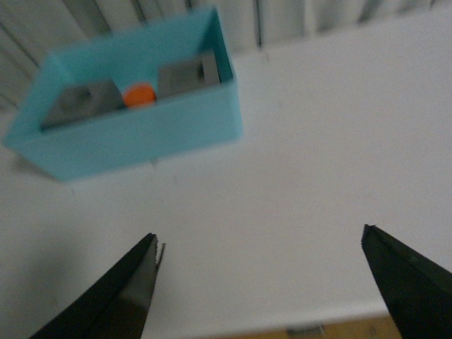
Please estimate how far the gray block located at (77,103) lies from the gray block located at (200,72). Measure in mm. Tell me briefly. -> About 194 millimeters apart.
